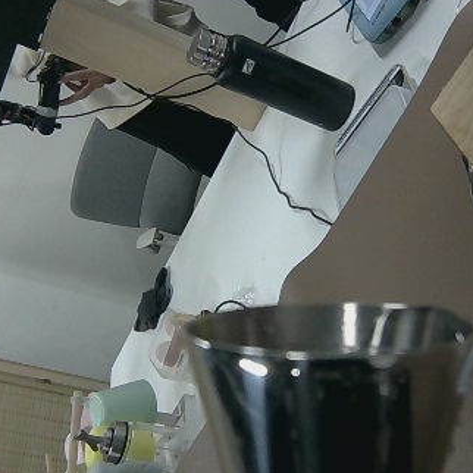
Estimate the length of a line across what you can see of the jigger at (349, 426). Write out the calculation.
True size ≈ 7.9 cm
Edge pixels: (212, 426), (453, 426)
Size in pixels = 453 - 212 = 241 px
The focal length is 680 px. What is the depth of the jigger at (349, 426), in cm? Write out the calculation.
Distance = focal length * true size / size in pixels = 680 * 7.9 / 241 = 22.3 cm
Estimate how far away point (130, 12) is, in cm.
115.6
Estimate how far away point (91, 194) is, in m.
2.33
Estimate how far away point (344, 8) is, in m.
0.97
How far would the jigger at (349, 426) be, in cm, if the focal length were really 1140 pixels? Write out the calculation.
Distance = focal length * true size / size in pixels = 1140 * 7.9 / 241 = 37.4 cm
